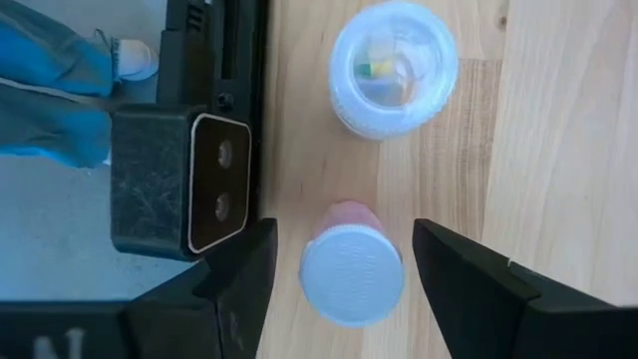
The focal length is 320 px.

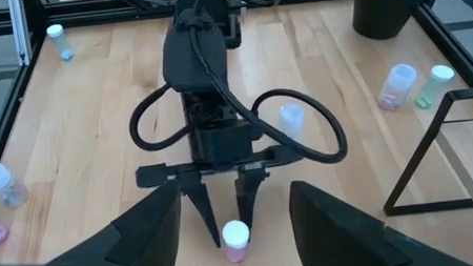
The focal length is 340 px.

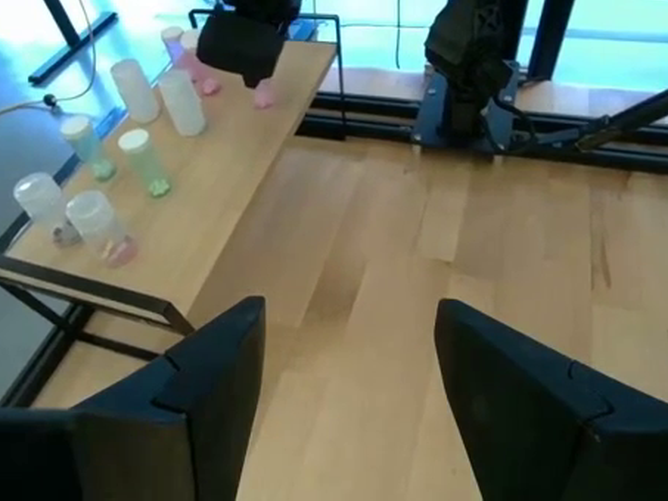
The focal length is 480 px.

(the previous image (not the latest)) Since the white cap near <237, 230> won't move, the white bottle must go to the left in the image to meet it.
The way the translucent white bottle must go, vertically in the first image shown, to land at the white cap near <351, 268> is down.
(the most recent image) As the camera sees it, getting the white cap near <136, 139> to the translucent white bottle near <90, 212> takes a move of 0.7 inches to the left, 2.6 inches down and 1.8 inches back.
